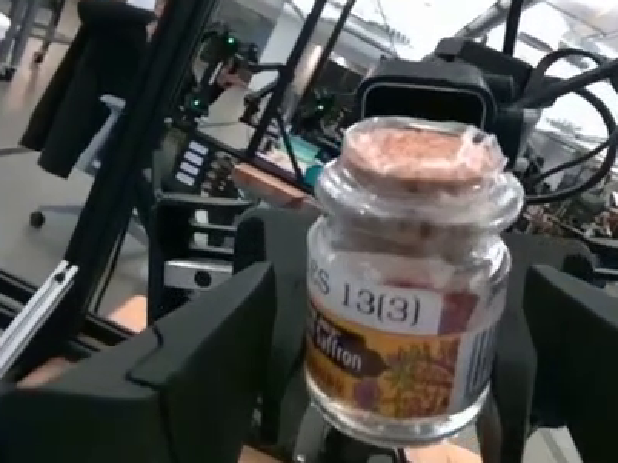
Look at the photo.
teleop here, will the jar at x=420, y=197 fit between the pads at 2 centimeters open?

no

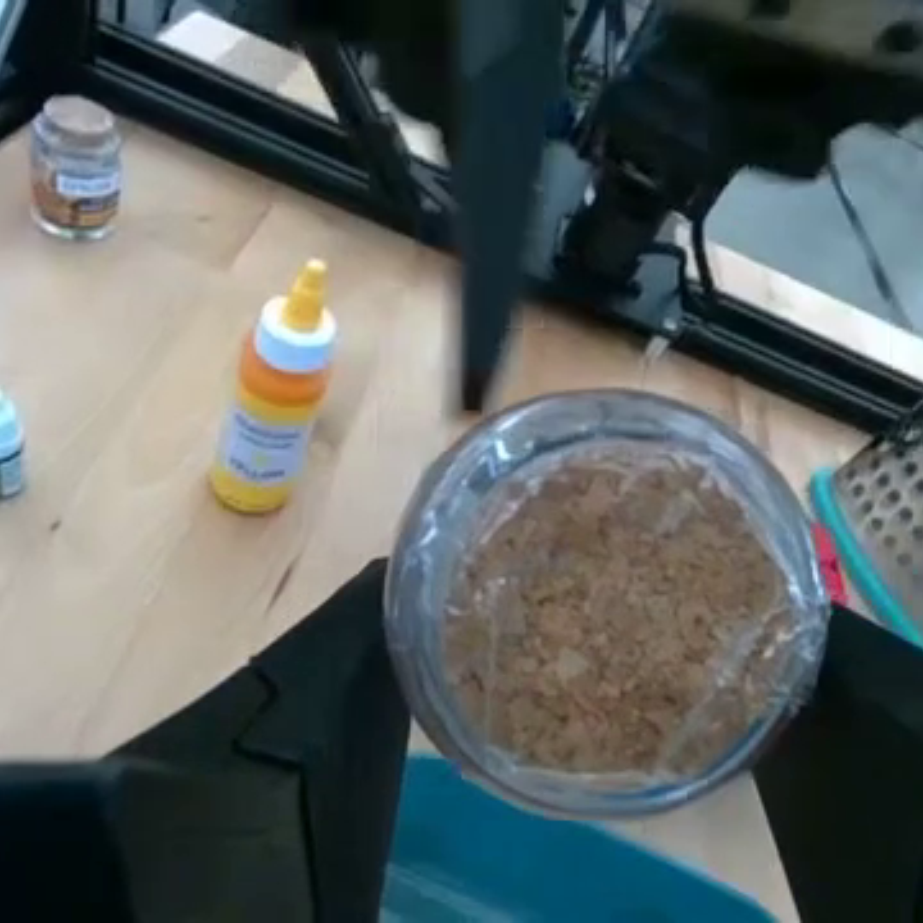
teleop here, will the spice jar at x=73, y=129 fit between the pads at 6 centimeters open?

yes

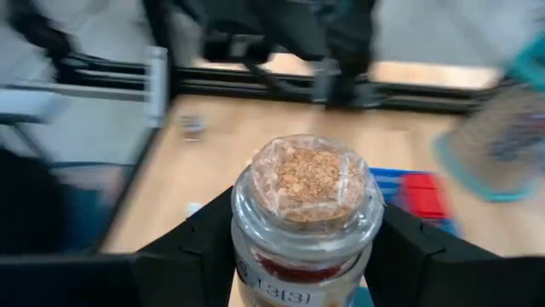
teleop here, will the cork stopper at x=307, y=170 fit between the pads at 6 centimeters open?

yes

